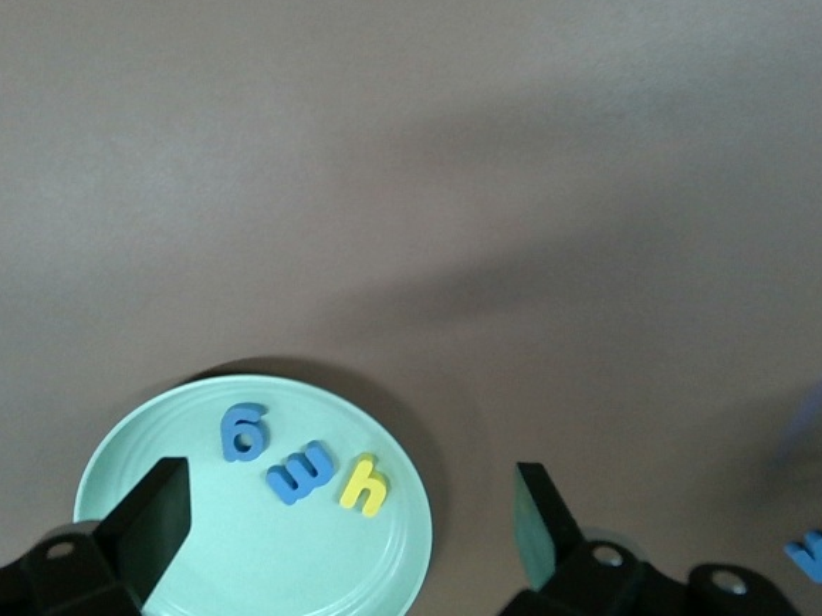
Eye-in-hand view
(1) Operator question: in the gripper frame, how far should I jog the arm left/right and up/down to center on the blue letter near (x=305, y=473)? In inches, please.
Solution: To line the gripper up with the blue letter near (x=305, y=473) in its own frame, it should move 1.5 inches to the left and 2.4 inches down.
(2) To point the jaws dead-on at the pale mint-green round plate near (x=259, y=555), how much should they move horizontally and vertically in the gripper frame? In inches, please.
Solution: You'd move 2.7 inches to the left and 4.8 inches down.
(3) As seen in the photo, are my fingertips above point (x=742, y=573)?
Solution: Yes.
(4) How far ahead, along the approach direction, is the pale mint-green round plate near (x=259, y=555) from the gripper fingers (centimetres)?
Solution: Roughly 16.2 centimetres ahead of the tips.
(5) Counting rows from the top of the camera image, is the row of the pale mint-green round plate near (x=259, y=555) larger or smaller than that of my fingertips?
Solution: The row number is larger for the pale mint-green round plate near (x=259, y=555).
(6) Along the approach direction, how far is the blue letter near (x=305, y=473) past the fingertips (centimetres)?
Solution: Still 14.8 centimetres.
